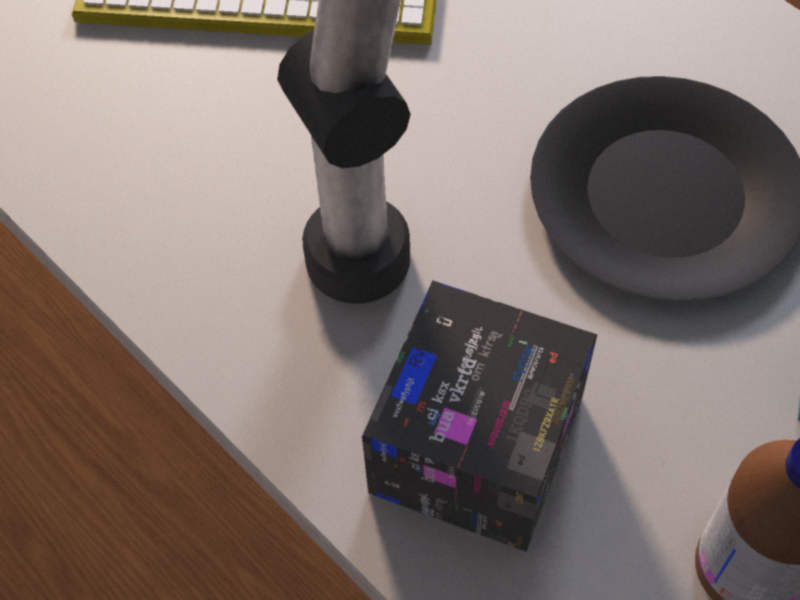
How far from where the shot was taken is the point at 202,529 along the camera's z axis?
1.741 m

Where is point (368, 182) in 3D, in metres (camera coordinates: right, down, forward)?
(-0.020, -0.076, 0.810)

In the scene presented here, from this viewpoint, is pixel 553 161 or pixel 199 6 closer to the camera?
pixel 553 161

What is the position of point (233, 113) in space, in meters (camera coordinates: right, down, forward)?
(-0.133, -0.149, 0.999)

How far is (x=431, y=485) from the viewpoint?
776 millimetres

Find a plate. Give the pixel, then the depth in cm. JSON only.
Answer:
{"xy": [668, 188], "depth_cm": 94.8}

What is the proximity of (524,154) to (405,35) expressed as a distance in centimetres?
14.7

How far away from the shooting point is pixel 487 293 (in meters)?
0.909

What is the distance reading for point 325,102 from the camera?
0.733 m

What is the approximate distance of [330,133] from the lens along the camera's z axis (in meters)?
0.732

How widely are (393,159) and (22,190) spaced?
28.7 centimetres

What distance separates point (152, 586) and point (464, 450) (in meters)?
1.069

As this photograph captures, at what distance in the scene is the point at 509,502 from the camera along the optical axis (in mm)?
750

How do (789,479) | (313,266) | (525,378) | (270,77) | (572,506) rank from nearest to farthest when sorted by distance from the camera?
(789,479) < (525,378) < (572,506) < (313,266) < (270,77)

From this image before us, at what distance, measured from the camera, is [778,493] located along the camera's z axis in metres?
0.674

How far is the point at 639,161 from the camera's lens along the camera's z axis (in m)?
0.962

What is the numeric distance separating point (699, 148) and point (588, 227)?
4.68 inches

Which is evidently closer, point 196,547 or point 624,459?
point 624,459
